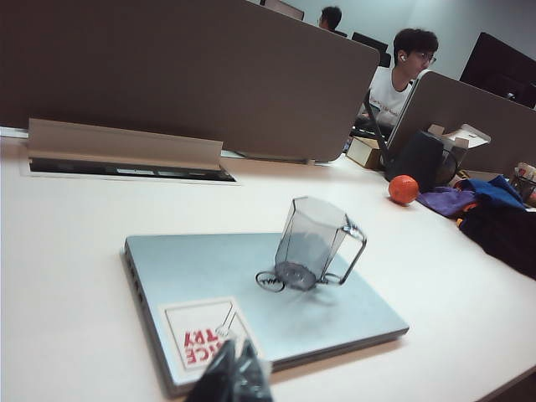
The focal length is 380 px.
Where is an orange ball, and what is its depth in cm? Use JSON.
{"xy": [403, 186], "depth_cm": 100.3}
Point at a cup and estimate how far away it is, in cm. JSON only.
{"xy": [316, 226], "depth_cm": 45.7}
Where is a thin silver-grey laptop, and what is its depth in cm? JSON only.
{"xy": [199, 293], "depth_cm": 43.6}
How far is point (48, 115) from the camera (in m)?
0.686
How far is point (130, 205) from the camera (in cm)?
60.0
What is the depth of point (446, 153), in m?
1.179
